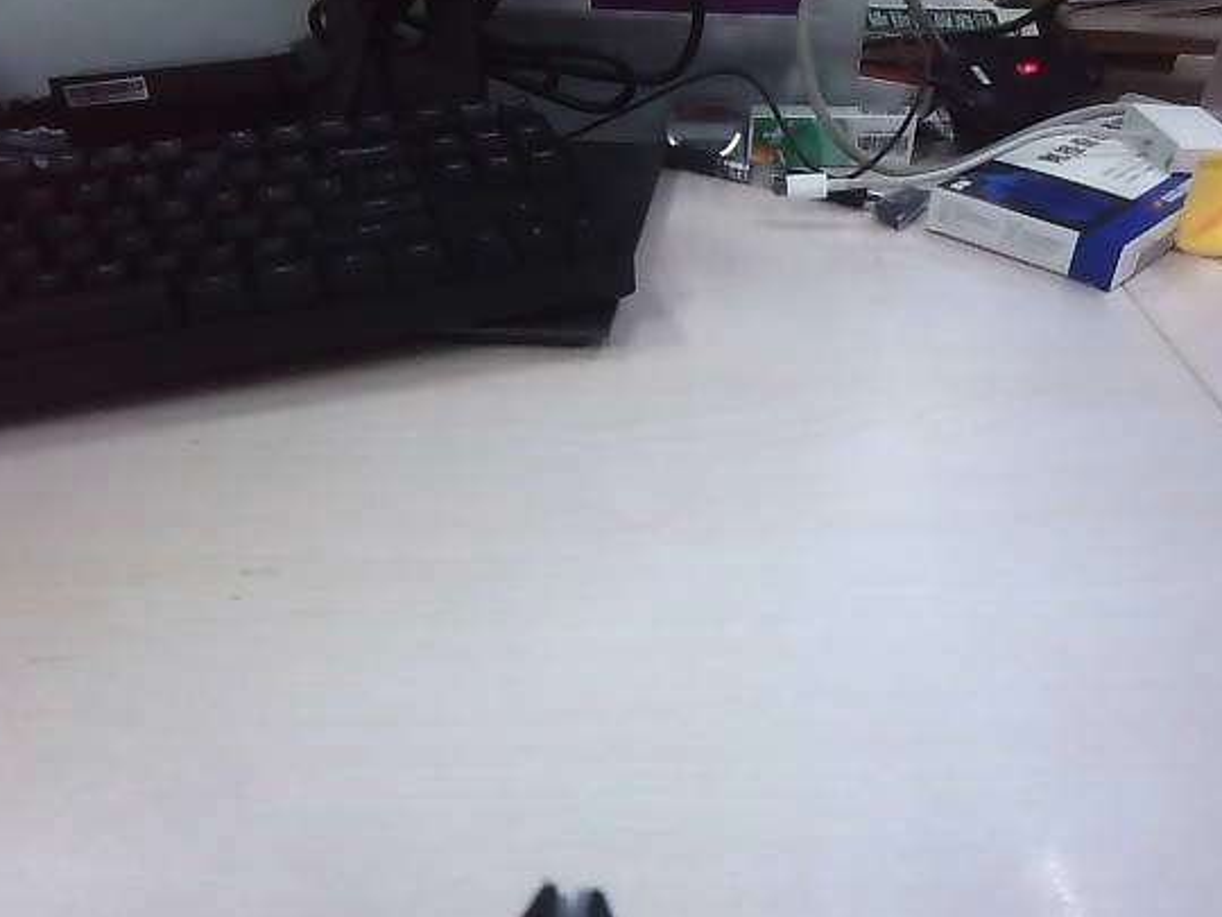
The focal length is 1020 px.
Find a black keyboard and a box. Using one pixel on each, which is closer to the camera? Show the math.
Black keyboard: pixel (145, 263), depth ≈ 36.9 cm
Box: pixel (1076, 207), depth ≈ 48.1 cm
Comparison: 36.9 < 48.1
Closer to the camera: black keyboard
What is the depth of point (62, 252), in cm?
37.1
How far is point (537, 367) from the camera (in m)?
0.403
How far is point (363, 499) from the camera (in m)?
0.337
